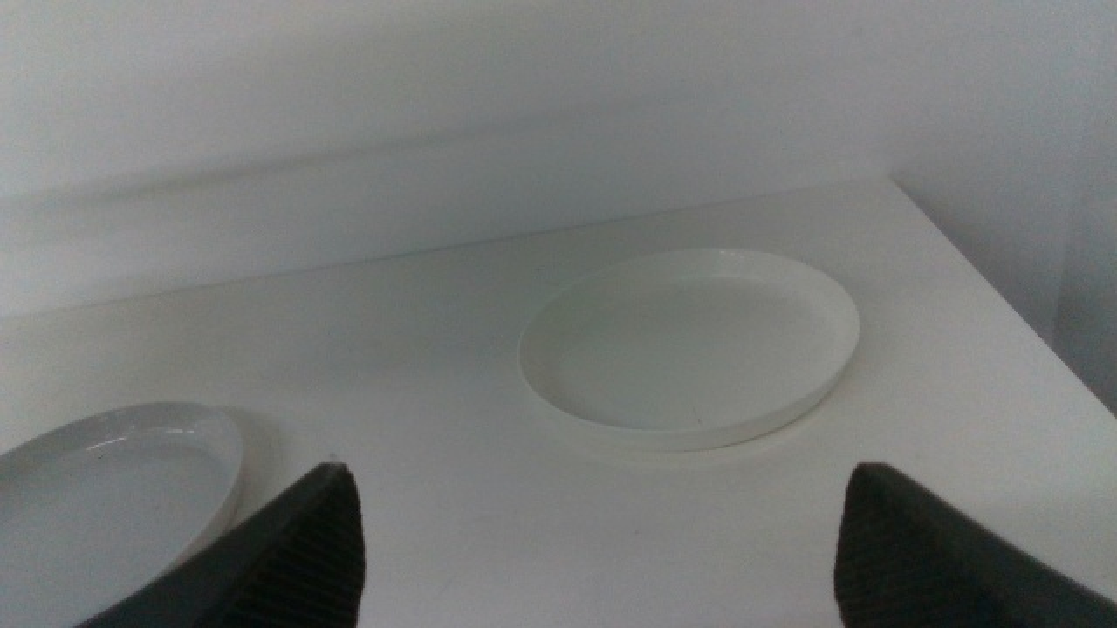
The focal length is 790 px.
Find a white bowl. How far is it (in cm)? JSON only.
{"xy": [692, 342], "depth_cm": 45.0}
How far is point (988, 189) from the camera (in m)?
0.611
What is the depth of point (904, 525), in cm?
9.8
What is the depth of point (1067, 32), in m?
0.549
